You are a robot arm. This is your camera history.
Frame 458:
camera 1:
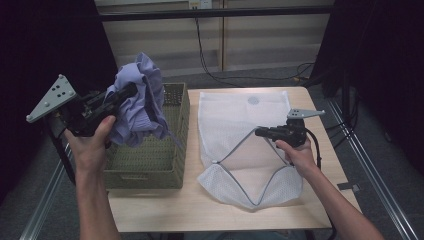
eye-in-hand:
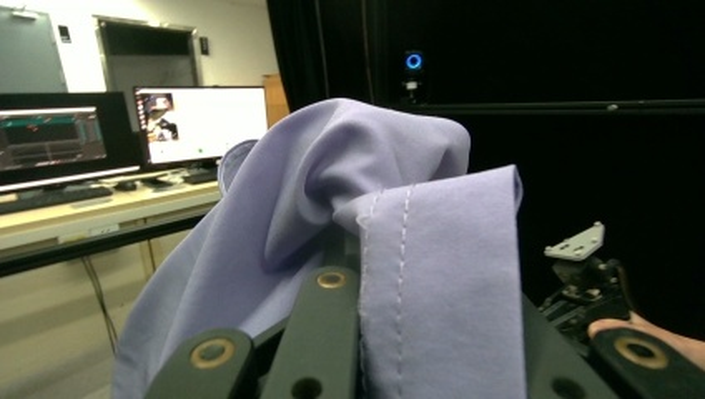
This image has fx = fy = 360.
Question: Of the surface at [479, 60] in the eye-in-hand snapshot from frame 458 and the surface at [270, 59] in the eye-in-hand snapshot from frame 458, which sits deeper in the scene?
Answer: the surface at [270, 59] in the eye-in-hand snapshot from frame 458

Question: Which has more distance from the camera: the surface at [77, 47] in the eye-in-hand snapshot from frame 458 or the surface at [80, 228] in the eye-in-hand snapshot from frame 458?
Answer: the surface at [77, 47] in the eye-in-hand snapshot from frame 458

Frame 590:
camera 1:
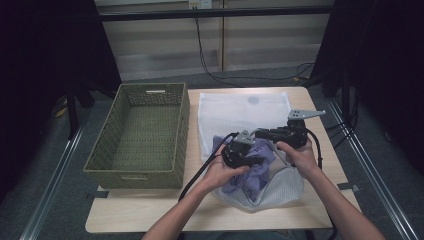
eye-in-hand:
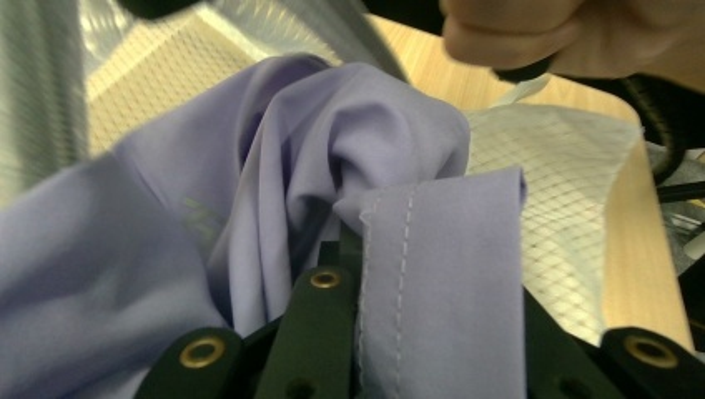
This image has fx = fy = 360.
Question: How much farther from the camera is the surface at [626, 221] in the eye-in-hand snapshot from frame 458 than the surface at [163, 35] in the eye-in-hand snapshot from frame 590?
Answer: 1.01 metres

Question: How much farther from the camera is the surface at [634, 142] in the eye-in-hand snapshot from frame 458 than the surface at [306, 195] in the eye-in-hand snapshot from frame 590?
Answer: 1.10 metres

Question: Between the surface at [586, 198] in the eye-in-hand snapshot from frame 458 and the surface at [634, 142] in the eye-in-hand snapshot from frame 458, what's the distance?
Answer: 0.25 metres

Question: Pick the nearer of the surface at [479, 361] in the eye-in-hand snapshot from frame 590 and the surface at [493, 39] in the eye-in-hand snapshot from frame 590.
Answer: the surface at [479, 361] in the eye-in-hand snapshot from frame 590

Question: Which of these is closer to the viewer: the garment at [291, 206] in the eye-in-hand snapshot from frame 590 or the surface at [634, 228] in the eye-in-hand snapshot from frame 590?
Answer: the garment at [291, 206] in the eye-in-hand snapshot from frame 590

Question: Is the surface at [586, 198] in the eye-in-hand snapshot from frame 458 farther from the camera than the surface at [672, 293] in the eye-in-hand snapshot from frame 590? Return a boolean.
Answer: true

